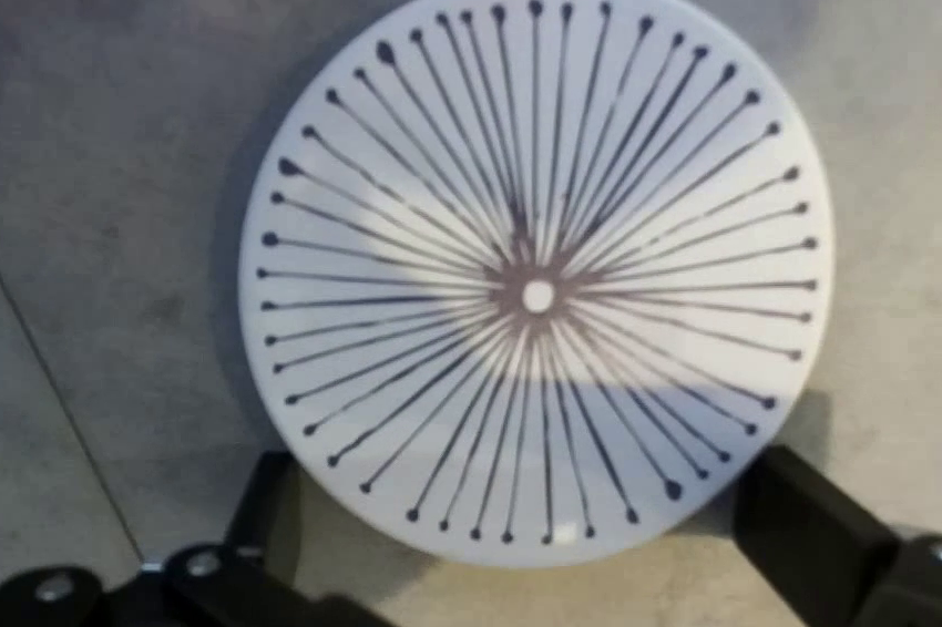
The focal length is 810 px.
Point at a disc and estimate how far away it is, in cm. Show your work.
Position in the image: (538, 248)
Edge pixels: (241, 273), (831, 273)
Span in pixels = 831 − 241 = 590 px
Actual span ≈ 10.2 cm
Distance from the camera = focal length × actual span ÷ span in pixels = 810 × 10.2 ÷ 590 = 14.0 cm
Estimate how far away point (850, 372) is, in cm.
15.3
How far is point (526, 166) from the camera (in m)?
0.139
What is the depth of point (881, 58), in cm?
14.0
